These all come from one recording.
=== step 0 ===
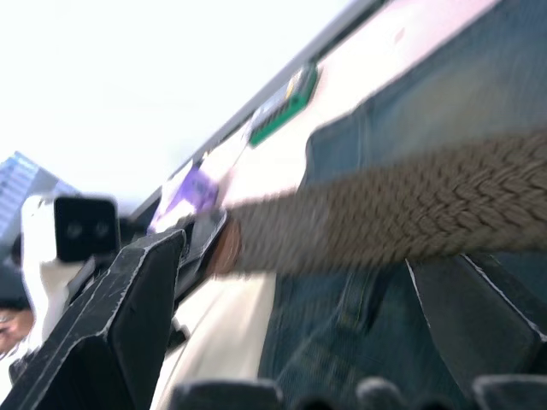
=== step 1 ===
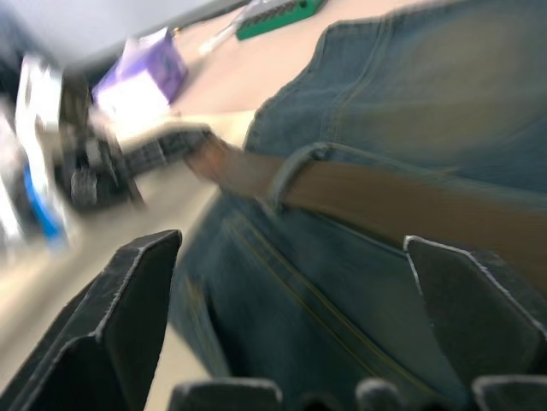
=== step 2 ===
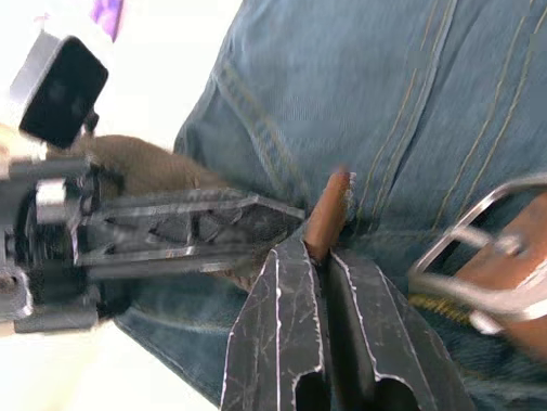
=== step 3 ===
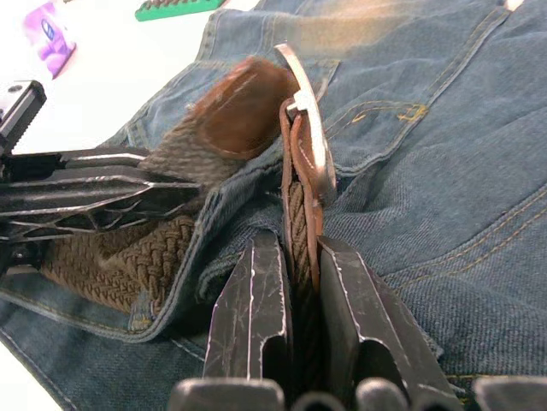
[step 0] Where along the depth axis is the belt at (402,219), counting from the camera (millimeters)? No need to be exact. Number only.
88
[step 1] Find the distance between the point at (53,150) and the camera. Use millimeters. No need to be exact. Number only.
217
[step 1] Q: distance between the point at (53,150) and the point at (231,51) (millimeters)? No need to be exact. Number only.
364
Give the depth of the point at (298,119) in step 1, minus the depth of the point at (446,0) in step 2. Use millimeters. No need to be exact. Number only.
103
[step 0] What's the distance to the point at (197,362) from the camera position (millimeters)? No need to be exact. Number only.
292
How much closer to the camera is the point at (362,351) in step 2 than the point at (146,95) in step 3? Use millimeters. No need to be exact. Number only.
263
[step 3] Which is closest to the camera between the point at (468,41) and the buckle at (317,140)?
buckle at (317,140)
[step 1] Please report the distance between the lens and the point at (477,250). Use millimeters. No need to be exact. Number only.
77
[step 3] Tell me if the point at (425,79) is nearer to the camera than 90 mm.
Nope
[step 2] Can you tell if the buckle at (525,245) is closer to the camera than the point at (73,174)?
Yep
